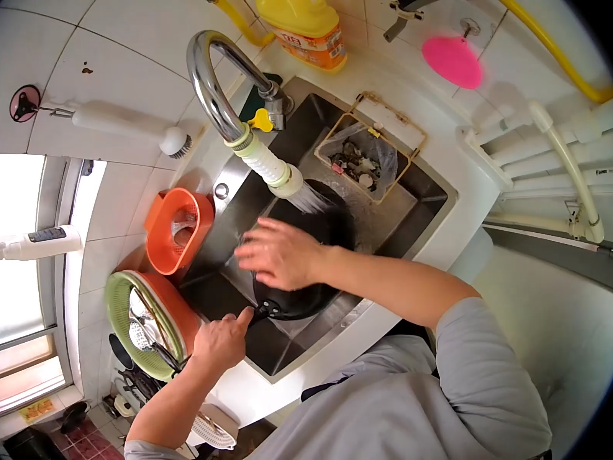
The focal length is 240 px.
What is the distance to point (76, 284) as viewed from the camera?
1.225ft

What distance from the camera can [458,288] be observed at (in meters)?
0.28

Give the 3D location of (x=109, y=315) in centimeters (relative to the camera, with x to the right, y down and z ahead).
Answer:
(-59.0, 26.6, 49.7)

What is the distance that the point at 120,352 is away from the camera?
1.778 ft

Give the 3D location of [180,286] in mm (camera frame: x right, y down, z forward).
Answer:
(-342, 156, 573)

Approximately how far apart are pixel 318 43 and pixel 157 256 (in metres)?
0.60

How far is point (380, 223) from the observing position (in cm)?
62.5

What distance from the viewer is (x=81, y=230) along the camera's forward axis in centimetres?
34.2

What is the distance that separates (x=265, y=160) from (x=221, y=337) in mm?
278

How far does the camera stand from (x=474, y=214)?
0.39 metres

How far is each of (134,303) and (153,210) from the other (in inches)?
9.86

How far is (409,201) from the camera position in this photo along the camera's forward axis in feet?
1.96

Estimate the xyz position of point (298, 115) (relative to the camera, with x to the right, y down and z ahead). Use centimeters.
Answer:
(-1.6, -31.9, 60.9)

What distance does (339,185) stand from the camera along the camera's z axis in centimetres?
65.1

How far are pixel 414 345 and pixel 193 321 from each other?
0.56 m

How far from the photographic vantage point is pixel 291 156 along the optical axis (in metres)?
0.72
